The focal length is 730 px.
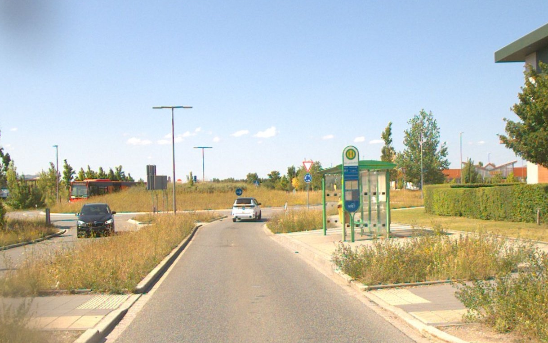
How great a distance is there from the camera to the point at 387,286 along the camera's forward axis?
491 inches

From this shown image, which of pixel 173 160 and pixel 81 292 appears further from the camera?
pixel 173 160

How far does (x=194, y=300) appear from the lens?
38.2ft

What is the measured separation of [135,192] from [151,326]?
187 ft

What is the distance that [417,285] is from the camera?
1252cm

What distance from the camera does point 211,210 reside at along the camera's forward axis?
189ft

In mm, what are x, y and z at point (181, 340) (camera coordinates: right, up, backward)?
(-1042, -1826, -8158)

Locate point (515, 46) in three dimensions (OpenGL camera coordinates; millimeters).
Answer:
(13840, 6810, -41709)

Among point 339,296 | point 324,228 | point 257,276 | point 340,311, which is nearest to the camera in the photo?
point 340,311

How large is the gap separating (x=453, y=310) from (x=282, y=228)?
24421 mm

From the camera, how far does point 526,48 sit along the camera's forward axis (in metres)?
40.8

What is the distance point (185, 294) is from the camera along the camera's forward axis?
1229 centimetres

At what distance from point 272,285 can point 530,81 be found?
16003 mm

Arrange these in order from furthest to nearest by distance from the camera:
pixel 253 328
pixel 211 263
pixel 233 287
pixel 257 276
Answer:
1. pixel 211 263
2. pixel 257 276
3. pixel 233 287
4. pixel 253 328

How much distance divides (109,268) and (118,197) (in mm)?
53326

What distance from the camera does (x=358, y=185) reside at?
28.7 m

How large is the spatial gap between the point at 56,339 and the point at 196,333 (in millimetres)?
1590

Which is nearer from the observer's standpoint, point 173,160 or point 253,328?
point 253,328

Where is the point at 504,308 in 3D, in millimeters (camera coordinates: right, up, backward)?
(2620, -1478, -8159)

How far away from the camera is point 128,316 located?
32.5ft

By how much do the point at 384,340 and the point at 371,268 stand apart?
199 inches

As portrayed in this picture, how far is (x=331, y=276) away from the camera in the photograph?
15240 mm

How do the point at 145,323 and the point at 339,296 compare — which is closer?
the point at 145,323
